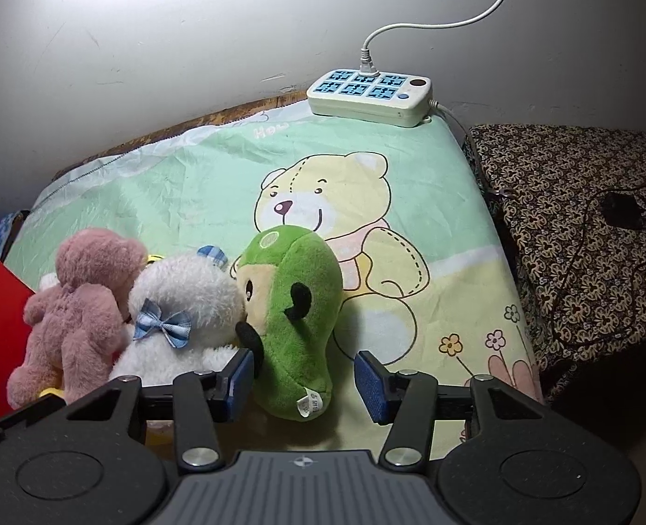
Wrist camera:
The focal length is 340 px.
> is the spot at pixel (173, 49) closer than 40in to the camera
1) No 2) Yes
2
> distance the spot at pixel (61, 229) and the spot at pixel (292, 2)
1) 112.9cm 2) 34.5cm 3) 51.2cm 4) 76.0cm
3
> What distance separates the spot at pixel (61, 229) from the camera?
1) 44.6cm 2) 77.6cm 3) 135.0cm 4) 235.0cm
1
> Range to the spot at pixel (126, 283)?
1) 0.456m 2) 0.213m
2
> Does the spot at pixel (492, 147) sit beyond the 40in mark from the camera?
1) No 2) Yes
1
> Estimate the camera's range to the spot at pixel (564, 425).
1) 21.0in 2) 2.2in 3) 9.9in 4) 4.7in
2
